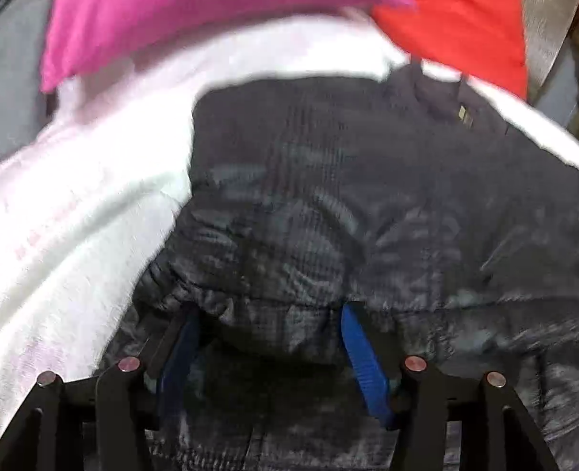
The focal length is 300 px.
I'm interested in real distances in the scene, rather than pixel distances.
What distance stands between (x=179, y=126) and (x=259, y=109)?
9.2cm

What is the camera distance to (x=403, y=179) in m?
0.153

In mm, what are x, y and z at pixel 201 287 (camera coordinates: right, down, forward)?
(-37, 22, 118)

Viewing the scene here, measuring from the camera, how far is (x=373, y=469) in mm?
96

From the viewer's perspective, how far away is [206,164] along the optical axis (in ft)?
0.500

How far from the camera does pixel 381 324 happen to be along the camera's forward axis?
0.379ft

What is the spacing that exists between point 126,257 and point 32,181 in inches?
6.17

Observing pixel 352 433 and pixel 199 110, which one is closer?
pixel 352 433

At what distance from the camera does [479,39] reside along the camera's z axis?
402 mm

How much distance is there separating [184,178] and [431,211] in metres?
0.160

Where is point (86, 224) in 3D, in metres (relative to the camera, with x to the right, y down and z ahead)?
(-0.135, -0.007, 0.163)

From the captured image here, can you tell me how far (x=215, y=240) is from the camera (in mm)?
128

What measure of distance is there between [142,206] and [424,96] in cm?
29.6

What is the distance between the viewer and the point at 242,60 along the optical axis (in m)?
0.265

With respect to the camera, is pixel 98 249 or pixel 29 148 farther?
pixel 29 148

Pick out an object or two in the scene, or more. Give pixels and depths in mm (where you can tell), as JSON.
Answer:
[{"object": "white bedding", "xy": [42, 237], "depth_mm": 154}, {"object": "dark quilted jacket", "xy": [387, 199], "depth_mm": 144}, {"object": "red pillow", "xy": [453, 8]}]

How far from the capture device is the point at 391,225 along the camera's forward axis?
13.6cm

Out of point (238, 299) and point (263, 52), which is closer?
point (238, 299)
